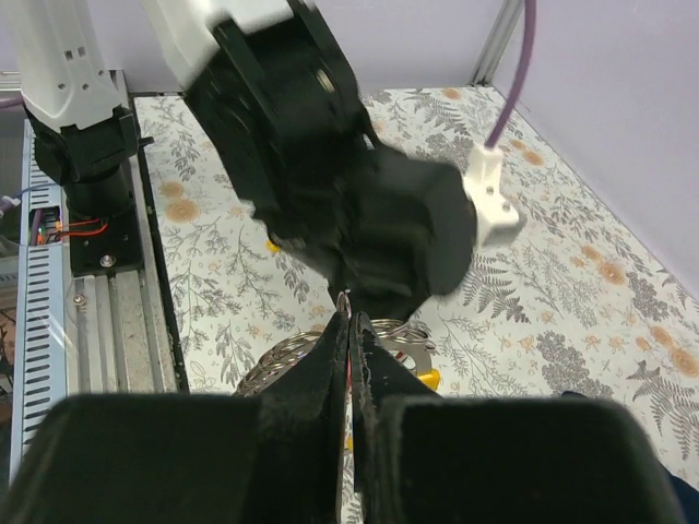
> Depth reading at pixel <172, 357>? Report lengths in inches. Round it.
~17 in
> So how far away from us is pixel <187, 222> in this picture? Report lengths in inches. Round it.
~21 in
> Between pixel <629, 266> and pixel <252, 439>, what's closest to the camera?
pixel <252, 439>
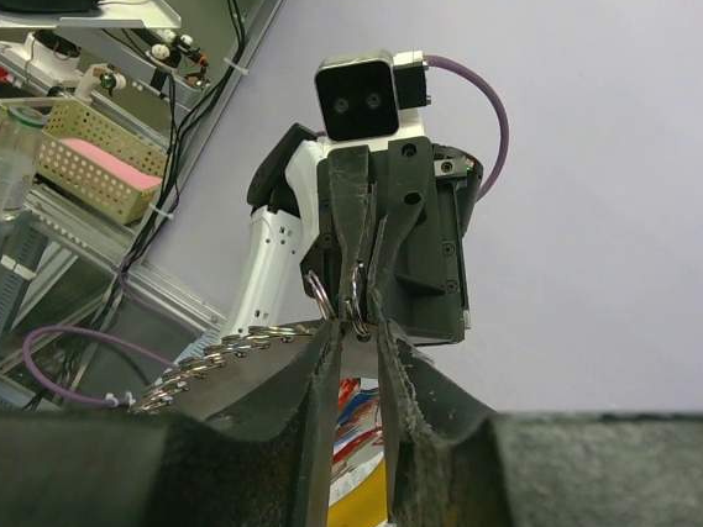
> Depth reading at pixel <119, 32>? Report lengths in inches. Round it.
~27 in
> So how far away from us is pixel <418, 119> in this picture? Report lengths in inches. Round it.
~11 in
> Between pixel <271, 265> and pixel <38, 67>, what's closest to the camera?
pixel <271, 265>
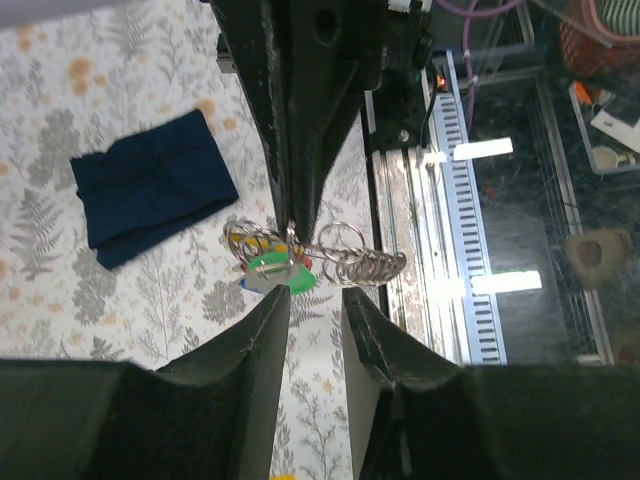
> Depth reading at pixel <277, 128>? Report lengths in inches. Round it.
~6 in
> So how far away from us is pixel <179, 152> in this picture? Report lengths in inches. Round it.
~22 in
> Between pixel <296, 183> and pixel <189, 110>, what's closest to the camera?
pixel <296, 183>
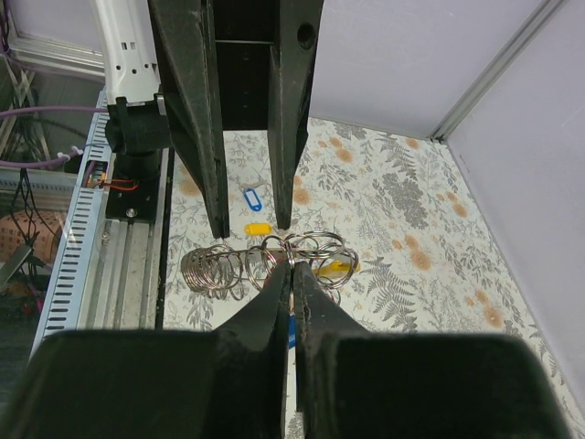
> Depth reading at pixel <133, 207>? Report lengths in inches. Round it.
~21 in
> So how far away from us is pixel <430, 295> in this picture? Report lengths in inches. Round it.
~26 in
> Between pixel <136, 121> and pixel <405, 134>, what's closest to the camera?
pixel <136, 121>
